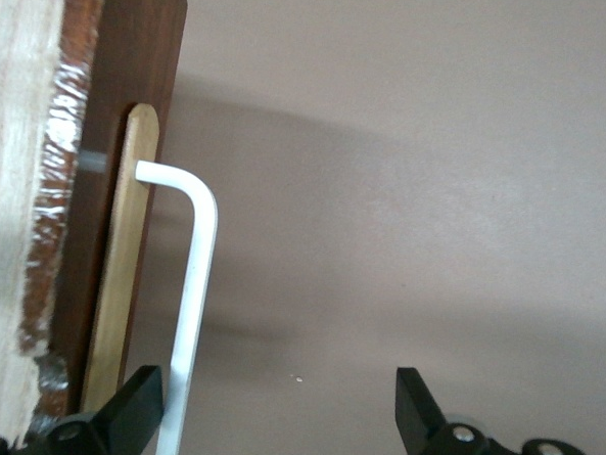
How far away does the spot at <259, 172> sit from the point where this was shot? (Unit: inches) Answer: ~11.7 in.
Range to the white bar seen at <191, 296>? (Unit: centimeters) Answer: ~14.3 cm.
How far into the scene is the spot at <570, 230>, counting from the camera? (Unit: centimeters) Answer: ~30.5 cm.
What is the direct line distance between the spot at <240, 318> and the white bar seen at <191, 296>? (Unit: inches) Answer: ~6.3 in.
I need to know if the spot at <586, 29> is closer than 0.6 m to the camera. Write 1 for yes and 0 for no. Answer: 1
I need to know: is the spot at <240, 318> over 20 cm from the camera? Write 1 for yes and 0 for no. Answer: 1
